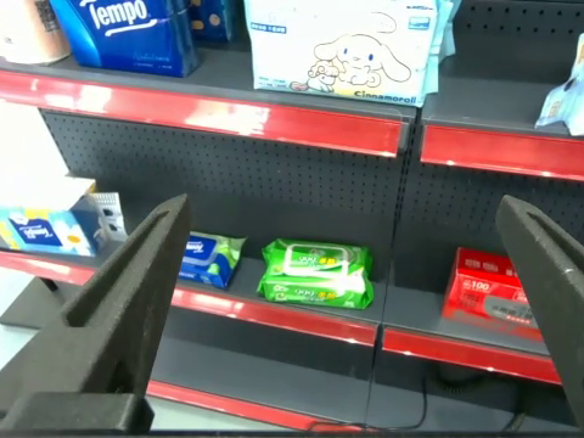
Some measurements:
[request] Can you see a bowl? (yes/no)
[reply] No
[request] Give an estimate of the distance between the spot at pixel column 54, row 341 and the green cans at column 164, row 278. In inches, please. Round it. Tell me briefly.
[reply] This photo doesn't show any green cans.
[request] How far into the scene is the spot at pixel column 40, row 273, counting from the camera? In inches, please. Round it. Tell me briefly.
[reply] It's 32 inches away.
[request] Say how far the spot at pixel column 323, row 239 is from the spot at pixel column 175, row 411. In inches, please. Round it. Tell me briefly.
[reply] They're about 23 inches apart.
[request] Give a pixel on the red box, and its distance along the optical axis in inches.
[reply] column 490, row 290, 25 inches
